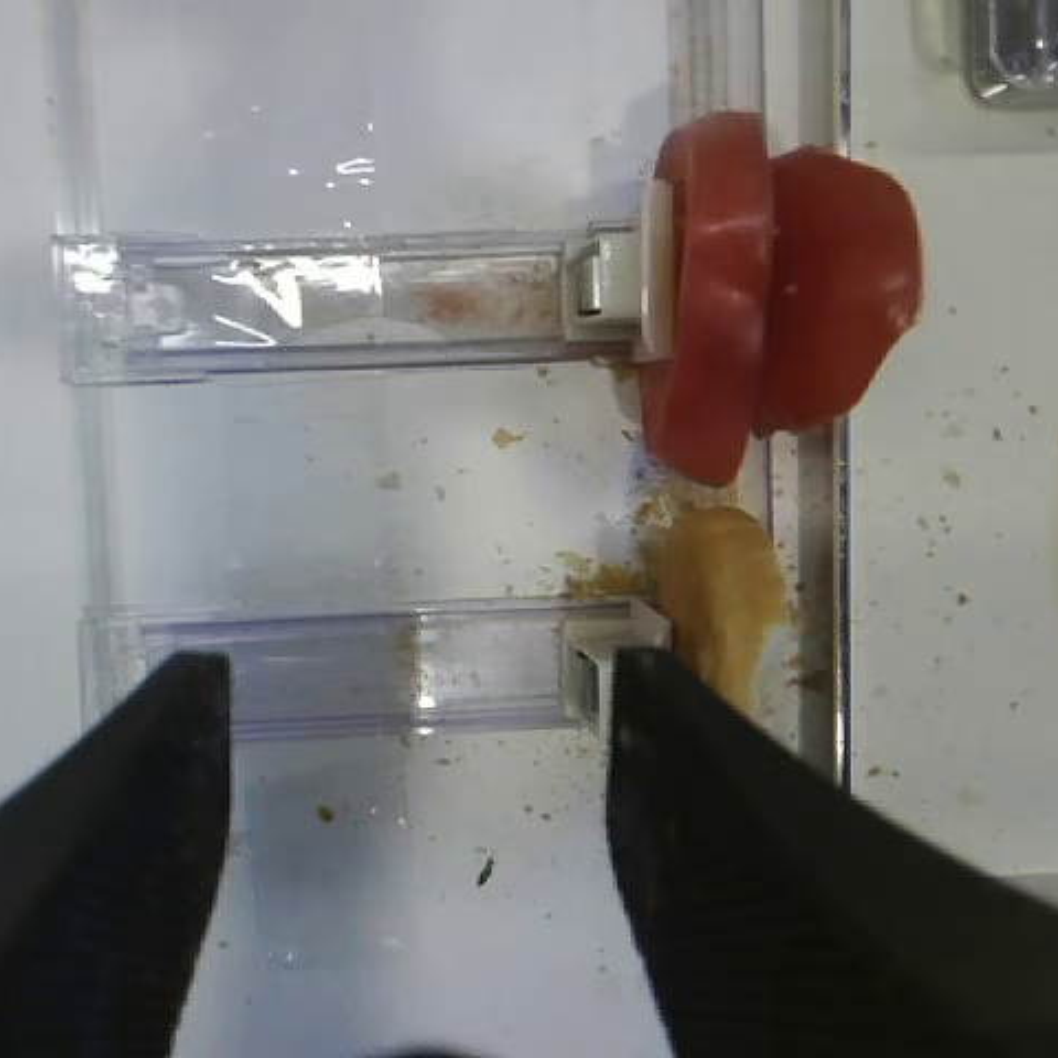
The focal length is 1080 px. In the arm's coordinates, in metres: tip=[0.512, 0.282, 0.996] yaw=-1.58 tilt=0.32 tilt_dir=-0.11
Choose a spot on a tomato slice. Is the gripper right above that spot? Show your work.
Tomato slice: at (847, 287)
Spot straight below the gripper: (389, 540)
Error right in the image: about 0.092 m
Error up in the image: about 0.060 m
Image right, in the arm's axes = (cos(yaw), sin(yaw)) = (cos(-1.58), sin(-1.58)) = (-0.009, -1.000)
Image up, in the arm's axes = (-sin(yaw), cos(yaw)) = (1.000, -0.009)
Move = error right * image right + error up * image up = 0.092 * (-0.009, -1.000) + 0.060 * (1.000, -0.009) = (0.059, -0.093) m
New position = tip + move = (0.512, 0.282) + (0.059, -0.093) = (0.571, 0.189) m
Distance to move = sqrt(0.059^2 + (-0.093)^2) = 0.110 m
Lined up (within 0.02 m)? 0.110 >= 0.02, so no
